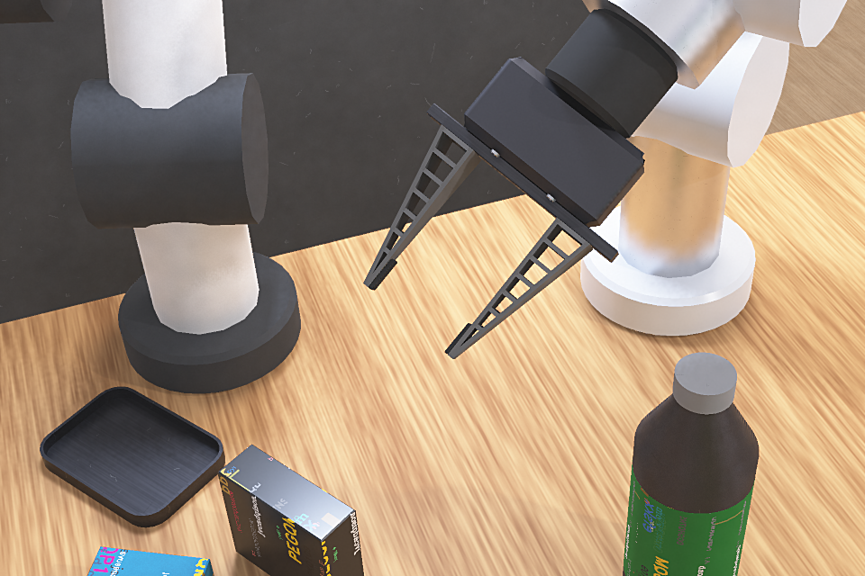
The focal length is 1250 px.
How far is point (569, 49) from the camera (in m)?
0.58
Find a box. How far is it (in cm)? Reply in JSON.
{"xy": [287, 519], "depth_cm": 67.2}
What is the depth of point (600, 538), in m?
0.74
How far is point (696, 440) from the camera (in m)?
0.61
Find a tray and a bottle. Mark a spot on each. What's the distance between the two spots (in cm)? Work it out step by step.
Tray: at (133, 455), depth ~ 80.5 cm
Bottle: at (691, 477), depth ~ 61.5 cm
Offset across the image ~ 32.1 cm
Depth offset = 80.5 - 61.5 = 19.0 cm
Distance = sqrt(offset across the image**2 + depth offset**2) = sqrt(32.1**2 + 19.0**2) = 37.3 cm
